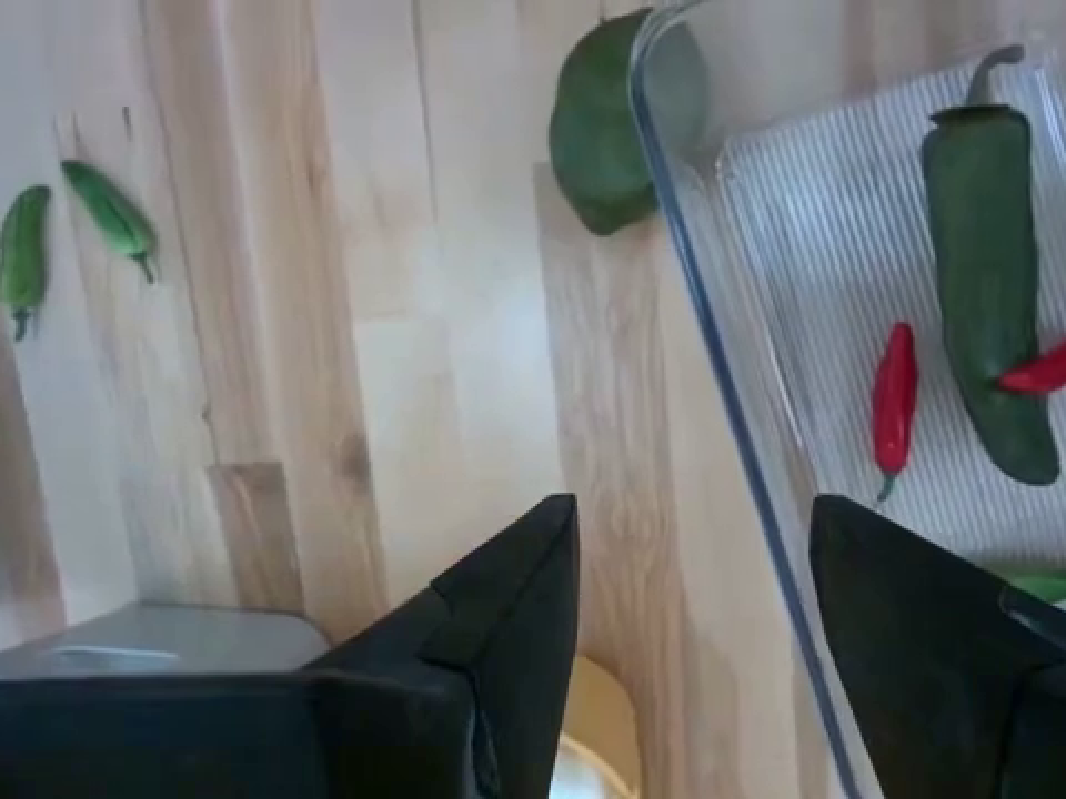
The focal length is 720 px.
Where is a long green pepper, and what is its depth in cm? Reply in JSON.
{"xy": [987, 254], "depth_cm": 23.6}
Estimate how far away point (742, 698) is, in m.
0.311
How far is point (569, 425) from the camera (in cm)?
30.5
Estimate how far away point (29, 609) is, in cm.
35.9
